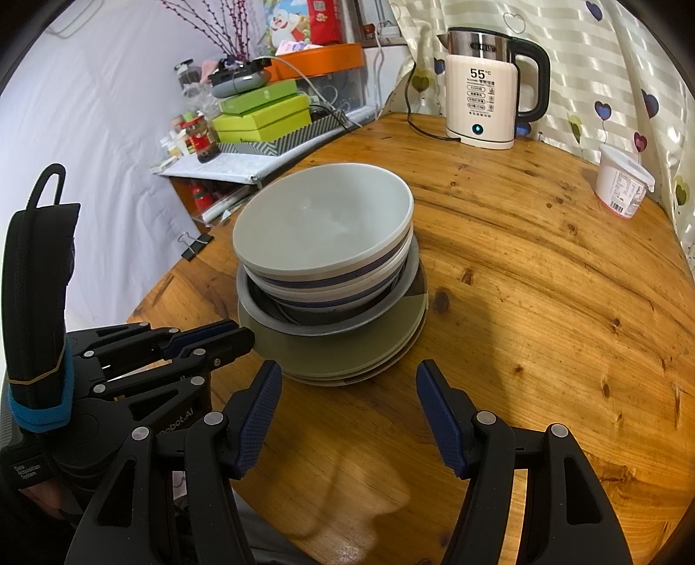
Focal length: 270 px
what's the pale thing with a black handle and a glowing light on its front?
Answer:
an electric kettle
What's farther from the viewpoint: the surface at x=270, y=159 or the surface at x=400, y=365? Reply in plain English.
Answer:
Looking at the surface at x=270, y=159 and the surface at x=400, y=365, the one further back is the surface at x=270, y=159.
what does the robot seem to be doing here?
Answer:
stacking or picking up dishes
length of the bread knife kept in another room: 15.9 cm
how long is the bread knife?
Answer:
15.9 cm
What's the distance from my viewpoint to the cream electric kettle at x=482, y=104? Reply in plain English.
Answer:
By my estimate, the cream electric kettle at x=482, y=104 is 32.9 cm from the camera.
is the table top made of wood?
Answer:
yes, it's a wooden table top.
